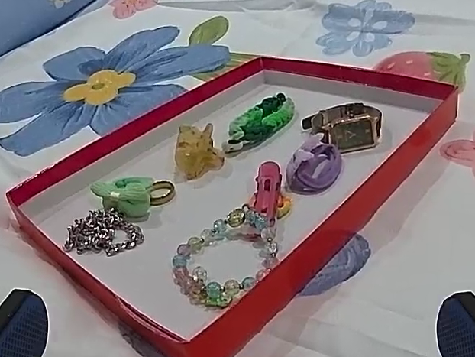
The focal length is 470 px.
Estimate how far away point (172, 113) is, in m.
0.411
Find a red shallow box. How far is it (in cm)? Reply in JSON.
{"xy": [134, 283], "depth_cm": 25.6}
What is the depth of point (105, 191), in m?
0.313
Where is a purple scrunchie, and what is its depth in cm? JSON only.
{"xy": [315, 166], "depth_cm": 31.3}
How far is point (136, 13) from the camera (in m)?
0.668
